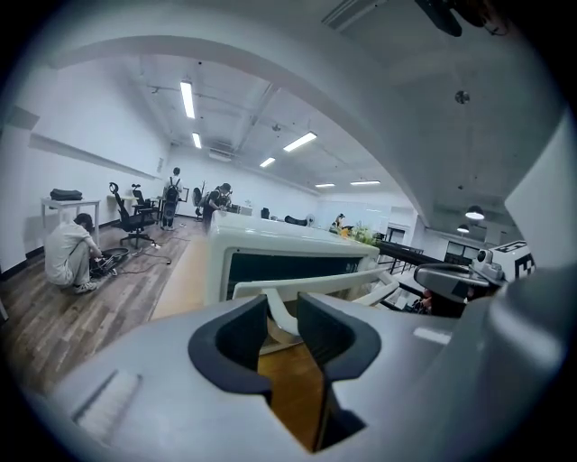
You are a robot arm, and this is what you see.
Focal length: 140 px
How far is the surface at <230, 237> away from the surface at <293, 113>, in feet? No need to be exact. about 13 feet
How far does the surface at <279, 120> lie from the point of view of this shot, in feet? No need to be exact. about 10 feet
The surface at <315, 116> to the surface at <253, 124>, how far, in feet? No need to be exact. about 6 feet
